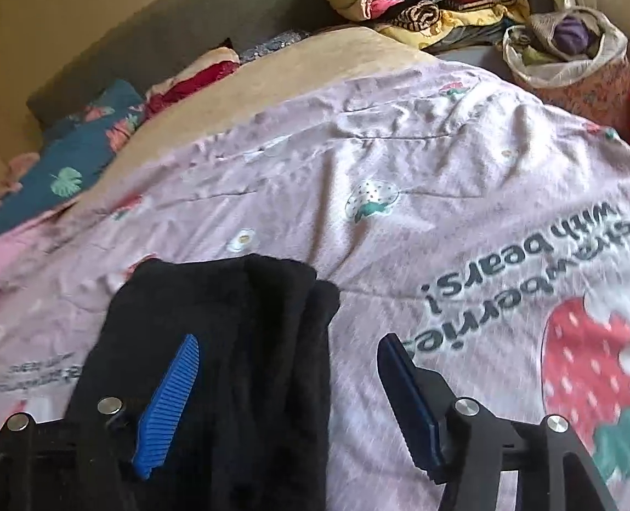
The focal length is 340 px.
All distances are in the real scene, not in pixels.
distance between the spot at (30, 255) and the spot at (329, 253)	774 mm
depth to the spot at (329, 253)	283 mm
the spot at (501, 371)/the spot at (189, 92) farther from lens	the spot at (189, 92)
